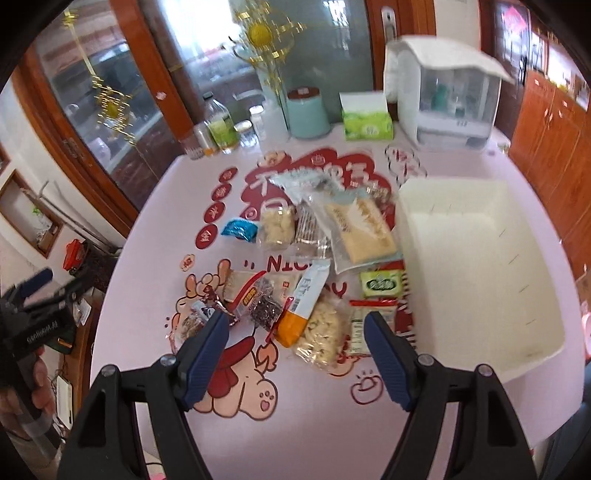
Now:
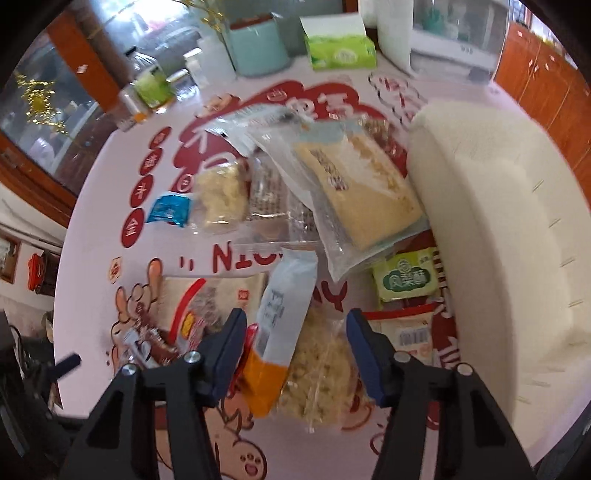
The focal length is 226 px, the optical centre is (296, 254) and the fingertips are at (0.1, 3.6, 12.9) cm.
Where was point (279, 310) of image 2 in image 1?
[307, 287]
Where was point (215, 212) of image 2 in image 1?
[273, 236]
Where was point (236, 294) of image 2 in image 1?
[281, 283]
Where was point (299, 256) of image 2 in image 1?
[320, 263]
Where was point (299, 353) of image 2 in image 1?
[313, 316]
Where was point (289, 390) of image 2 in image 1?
[304, 336]
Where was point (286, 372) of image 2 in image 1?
[305, 324]
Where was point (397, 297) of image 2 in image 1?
[374, 294]
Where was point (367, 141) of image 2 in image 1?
[369, 204]
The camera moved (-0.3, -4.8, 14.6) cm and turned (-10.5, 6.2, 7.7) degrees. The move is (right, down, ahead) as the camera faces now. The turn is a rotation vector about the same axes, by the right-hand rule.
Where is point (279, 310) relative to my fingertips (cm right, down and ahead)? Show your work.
In image 1: (307, 287)
Lens distortion: small
Corrected for the turn = (307, 287) rotated by (10.5, -6.2, -7.7) degrees = (284, 245)
Parallax in y = 245 - 310 = -65 px
Pixels from centre = 245 - 254 = -9 px
Depth = (focal length * move down - pixels from centre * move ahead) / parallax = (226 * (-4.8) - (-9) * 14.6) / (-65) = (-1084.8 - (-131.4)) / (-65) = -953.4 / (-65) = 14.7 cm
Right of the camera = (x - centre x) * depth / focal length = (279 - 296) * 14.7 / 226 = -1.1 cm
Down from the camera = (y - centre y) * depth / focal length = (310 - 254) * 14.7 / 226 = 3.6 cm
Offset = (right, down, depth) - fingertips = (-1.1, 3.6, 14.7) - (0.1, 3.6, 12.9) = (-1.2, 0.0, 1.8) cm
If I closed now, would that point be between the fingertips? no
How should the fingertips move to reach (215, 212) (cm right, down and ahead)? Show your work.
In image 1: (273, 236)
Lens distortion: too large to triangulate
Estimated depth ≈ 21.1 cm
Right of the camera ≈ -8.0 cm
Down from the camera ≈ -4.2 cm
Offset = (right, down, depth) - fingertips = (-8.0, -4.2, 21.1) - (0.1, 3.6, 12.9) = (-8.1, -7.8, 8.2) cm
If I closed now, would that point be between the fingertips? no
